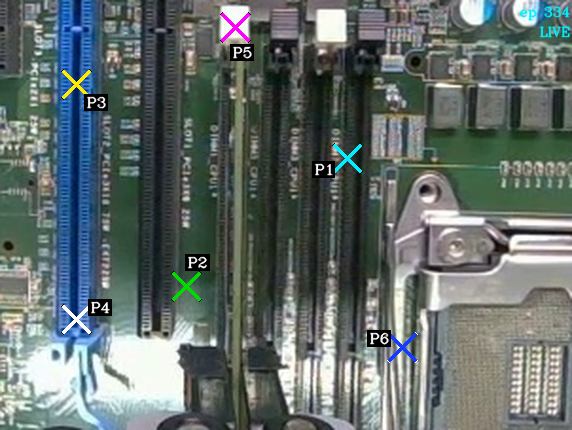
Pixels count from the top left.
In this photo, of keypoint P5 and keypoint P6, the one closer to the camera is keypoint P5.
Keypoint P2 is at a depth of 0.19 m.
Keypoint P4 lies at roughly 0.19 m from the camera.
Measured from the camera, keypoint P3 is 0.18 m away.
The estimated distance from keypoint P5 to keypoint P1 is 0.04 m.
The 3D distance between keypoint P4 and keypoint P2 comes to 0.03 m.
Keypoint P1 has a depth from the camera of 0.19 m.
